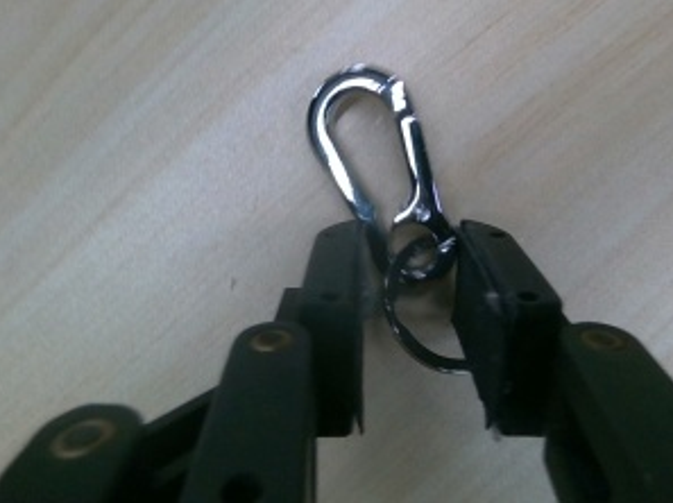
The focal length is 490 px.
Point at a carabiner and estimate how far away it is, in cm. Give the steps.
Position in the image: (361, 78)
Edges: (342, 193), (427, 158)
Apparent size = sqrt((427 - 342)^2 + (193 - 158)^2) = 92 px
Actual size: about 2.1 cm
Distance = focal length * actual size / apparent size = 490 * 2.1 / 92 = 11.2 cm
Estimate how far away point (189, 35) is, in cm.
10.8
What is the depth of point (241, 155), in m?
0.11
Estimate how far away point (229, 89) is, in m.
0.11
